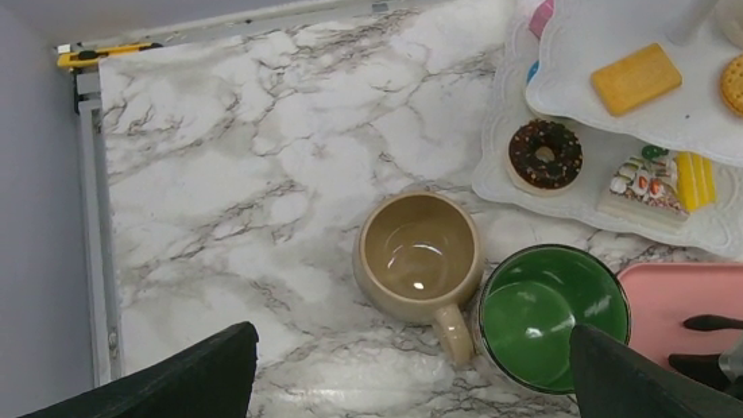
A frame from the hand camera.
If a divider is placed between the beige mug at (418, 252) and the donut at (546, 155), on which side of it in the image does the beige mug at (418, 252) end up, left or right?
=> left
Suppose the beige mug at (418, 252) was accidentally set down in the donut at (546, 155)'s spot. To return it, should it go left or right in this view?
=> left
